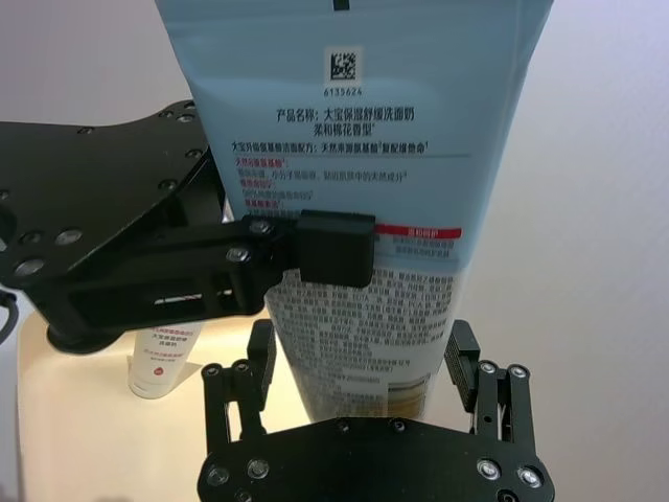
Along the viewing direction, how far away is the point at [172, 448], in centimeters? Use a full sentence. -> Seen from the camera, the point at [172, 448] lies at a depth of 40.1 centimetres.
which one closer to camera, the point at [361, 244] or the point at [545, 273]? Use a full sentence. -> Of the point at [361, 244] and the point at [545, 273], the camera is closer to the point at [361, 244].
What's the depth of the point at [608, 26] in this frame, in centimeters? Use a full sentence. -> Looking through the camera, the point at [608, 26] is about 32.4 centimetres away.
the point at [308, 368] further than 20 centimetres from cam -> nope
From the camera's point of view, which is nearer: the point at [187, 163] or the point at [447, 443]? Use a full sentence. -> In the depth comparison of the point at [187, 163] and the point at [447, 443], the closer one is the point at [187, 163].
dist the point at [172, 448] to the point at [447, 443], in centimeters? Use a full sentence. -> The point at [172, 448] and the point at [447, 443] sit about 37.3 centimetres from each other.
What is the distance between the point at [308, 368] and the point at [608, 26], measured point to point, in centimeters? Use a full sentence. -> Going straight from the point at [308, 368] to the point at [608, 26] covers 37.2 centimetres.
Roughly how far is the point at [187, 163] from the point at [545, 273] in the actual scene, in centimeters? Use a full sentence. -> The distance from the point at [187, 163] to the point at [545, 273] is 34.6 centimetres.
